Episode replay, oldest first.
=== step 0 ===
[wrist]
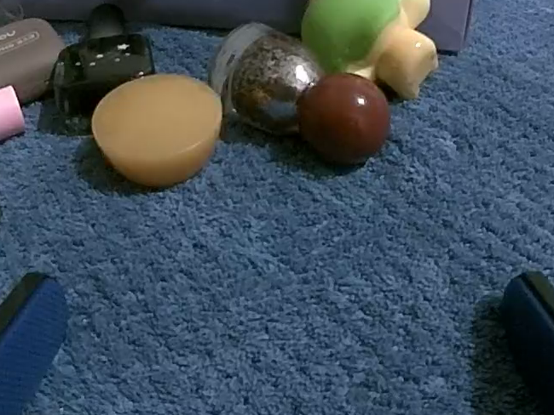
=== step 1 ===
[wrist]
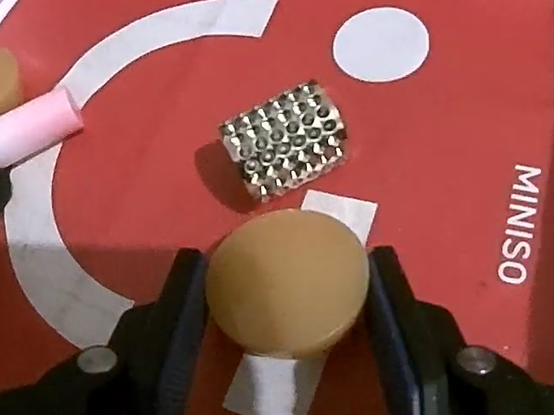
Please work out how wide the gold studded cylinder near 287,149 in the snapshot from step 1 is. 3.1cm or so.
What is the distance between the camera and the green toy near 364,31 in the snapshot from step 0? Close to 16.6cm.
